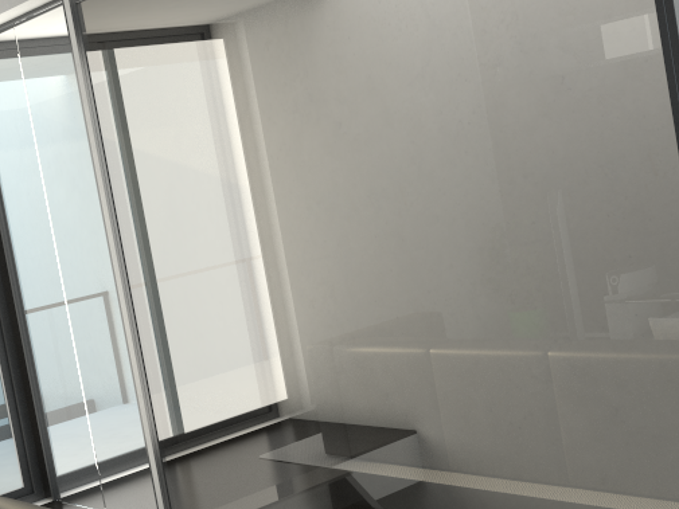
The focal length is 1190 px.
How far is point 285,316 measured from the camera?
492 centimetres

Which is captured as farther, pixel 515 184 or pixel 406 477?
pixel 406 477

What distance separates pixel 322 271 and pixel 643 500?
154 cm

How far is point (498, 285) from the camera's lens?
4.02m

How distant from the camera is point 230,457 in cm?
542

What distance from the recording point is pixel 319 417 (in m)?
4.87

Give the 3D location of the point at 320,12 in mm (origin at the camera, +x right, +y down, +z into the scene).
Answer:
(-71, -898, 4413)

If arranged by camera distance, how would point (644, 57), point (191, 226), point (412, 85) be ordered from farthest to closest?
point (191, 226)
point (412, 85)
point (644, 57)

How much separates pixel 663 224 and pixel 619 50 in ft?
1.72

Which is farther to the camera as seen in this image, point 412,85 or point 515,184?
point 412,85

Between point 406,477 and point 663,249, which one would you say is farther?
point 406,477

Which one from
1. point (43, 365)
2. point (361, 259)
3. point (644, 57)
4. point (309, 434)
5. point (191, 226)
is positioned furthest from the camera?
point (43, 365)

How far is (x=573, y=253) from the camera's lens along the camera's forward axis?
12.3 feet

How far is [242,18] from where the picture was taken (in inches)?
187

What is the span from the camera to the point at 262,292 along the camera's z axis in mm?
5003

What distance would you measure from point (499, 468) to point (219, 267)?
5.38 ft

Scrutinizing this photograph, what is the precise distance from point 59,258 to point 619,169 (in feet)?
11.8

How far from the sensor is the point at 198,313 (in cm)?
540

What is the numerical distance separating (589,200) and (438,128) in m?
0.64

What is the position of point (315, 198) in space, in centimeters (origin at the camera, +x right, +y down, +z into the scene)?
(-10, -22, 463)

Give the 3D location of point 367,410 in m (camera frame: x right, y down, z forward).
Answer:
(0.11, 0.60, 4.64)

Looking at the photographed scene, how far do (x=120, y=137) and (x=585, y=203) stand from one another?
8.75 feet

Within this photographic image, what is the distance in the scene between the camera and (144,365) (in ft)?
19.2
